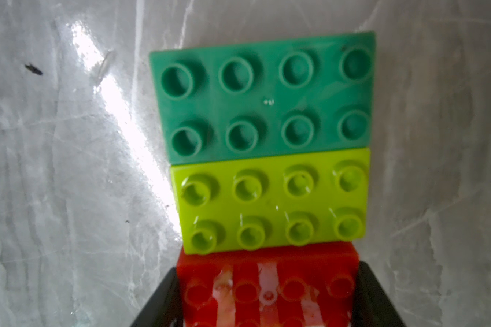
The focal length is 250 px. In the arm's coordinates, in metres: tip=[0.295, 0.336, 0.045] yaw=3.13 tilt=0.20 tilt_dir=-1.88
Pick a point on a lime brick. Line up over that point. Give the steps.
Lime brick: pixel (273, 197)
Going straight down, the gripper lands at: (251, 282)
Gap right in the picture ~ 0.007 m
Gap up in the picture ~ 0.037 m
Picture right, in the arm's axes = (cos(yaw), sin(yaw)) = (cos(3.13), sin(3.13)) = (-1.000, 0.012)
Picture up, in the arm's axes = (-sin(yaw), cos(yaw)) = (-0.012, -1.000)
Move = gap right * picture right + gap up * picture up = 0.007 * (-1.000, 0.012) + 0.037 * (-0.012, -1.000) = (-0.007, -0.037) m
Goal = tip + move = (0.295, 0.336) + (-0.007, -0.037) = (0.288, 0.299) m
Length of the move = sqrt((-0.007)**2 + (-0.037)**2) = 0.038 m
Lined up to begin with (within 0.02 m)? 0.038 >= 0.02, so no
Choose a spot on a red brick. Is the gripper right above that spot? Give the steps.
Red brick: pixel (268, 303)
Going straight down, the gripper lands at: (251, 282)
Gap right in the picture ~ 0.005 m
Gap up in the picture ~ 0.000 m
Picture right, in the arm's axes = (cos(yaw), sin(yaw)) = (cos(3.13), sin(3.13)) = (-1.000, 0.012)
Picture up, in the arm's axes = (-sin(yaw), cos(yaw)) = (-0.012, -1.000)
Move = gap right * picture right + gap up * picture up = 0.005 * (-1.000, 0.012) + 0.000 * (-0.012, -1.000) = (-0.005, 0.000) m
Goal = tip + move = (0.295, 0.336) + (-0.005, 0.000) = (0.290, 0.336) m
Length of the move = sqrt((-0.005)**2 + 0.000**2) = 0.005 m
Lined up (within 0.02 m)? 0.005 < 0.02, so yes
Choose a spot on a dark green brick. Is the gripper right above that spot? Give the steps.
Dark green brick: pixel (262, 96)
Going straight down, the gripper lands at: (251, 282)
Gap right in the picture ~ 0.002 m
Gap up in the picture ~ 0.067 m
Picture right, in the arm's axes = (cos(yaw), sin(yaw)) = (cos(3.13), sin(3.13)) = (-1.000, 0.012)
Picture up, in the arm's axes = (-sin(yaw), cos(yaw)) = (-0.012, -1.000)
Move = gap right * picture right + gap up * picture up = 0.002 * (-1.000, 0.012) + 0.067 * (-0.012, -1.000) = (-0.003, -0.067) m
Goal = tip + move = (0.295, 0.336) + (-0.003, -0.067) = (0.292, 0.269) m
Length of the move = sqrt((-0.003)**2 + (-0.067)**2) = 0.067 m
Lined up (within 0.02 m)? 0.067 >= 0.02, so no
